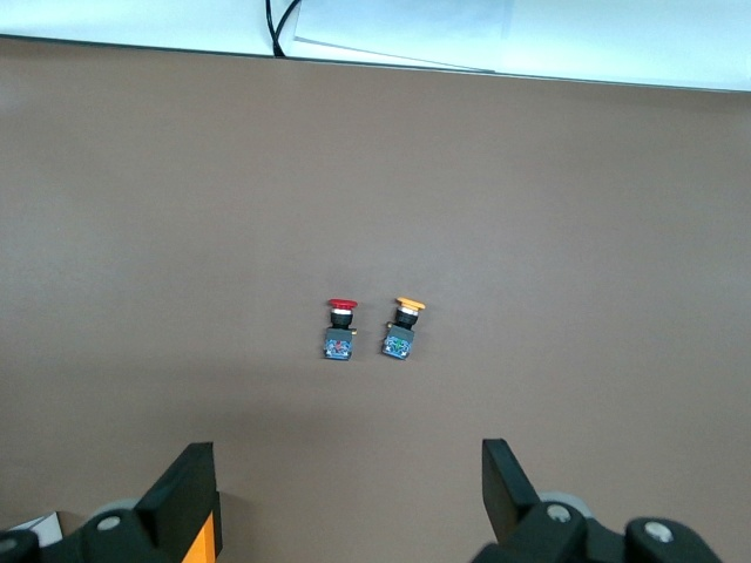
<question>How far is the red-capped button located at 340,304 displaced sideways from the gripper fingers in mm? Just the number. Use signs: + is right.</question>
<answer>-34</answer>
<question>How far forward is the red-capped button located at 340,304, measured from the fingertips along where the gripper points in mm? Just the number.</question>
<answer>431</answer>
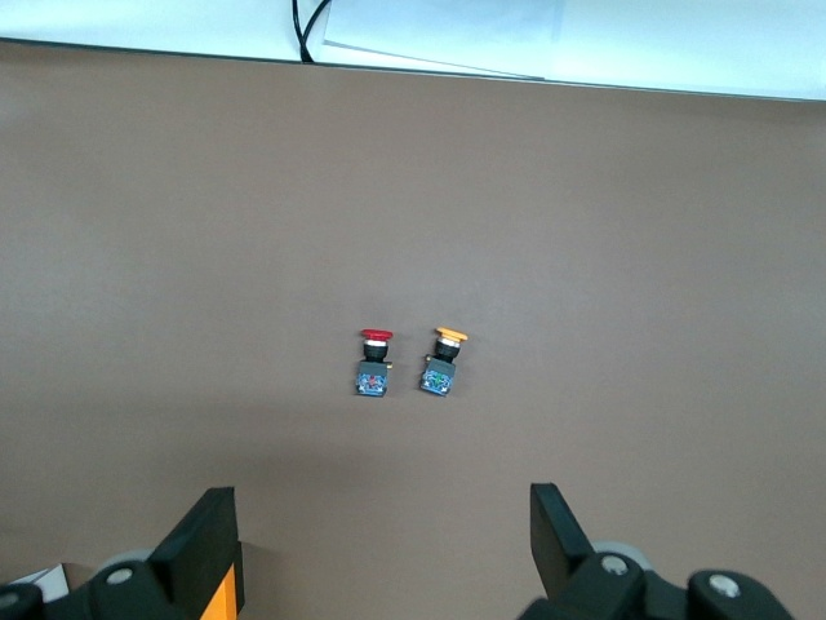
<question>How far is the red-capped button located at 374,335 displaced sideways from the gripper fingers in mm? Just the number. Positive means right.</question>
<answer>-34</answer>
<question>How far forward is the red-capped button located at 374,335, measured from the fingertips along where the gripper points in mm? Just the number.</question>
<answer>431</answer>
